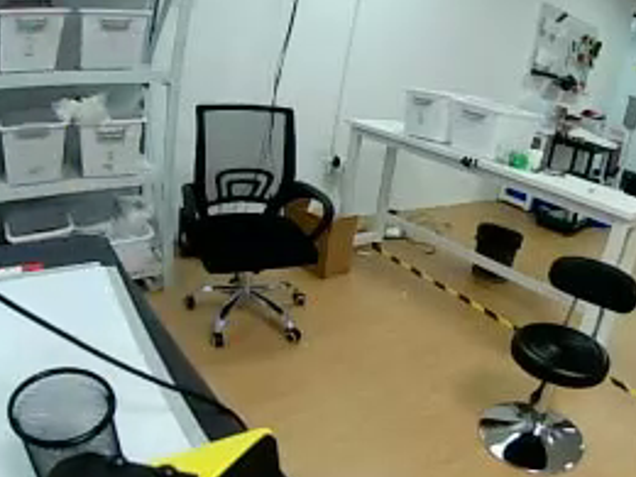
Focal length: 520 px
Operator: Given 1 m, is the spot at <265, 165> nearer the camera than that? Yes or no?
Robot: No
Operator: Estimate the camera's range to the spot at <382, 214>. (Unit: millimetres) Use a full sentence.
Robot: The distance between the lens and the spot at <382, 214> is 3070 mm.
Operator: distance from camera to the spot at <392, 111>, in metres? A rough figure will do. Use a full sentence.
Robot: The distance from the camera to the spot at <392, 111> is 3.28 m.
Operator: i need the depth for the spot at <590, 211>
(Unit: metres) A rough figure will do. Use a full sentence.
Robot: In this image, the depth of the spot at <590, 211> is roughly 1.69 m.
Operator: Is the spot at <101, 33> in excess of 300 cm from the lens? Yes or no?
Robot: No
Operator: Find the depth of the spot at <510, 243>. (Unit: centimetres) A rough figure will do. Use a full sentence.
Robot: The range from the camera to the spot at <510, 243> is 263 cm.
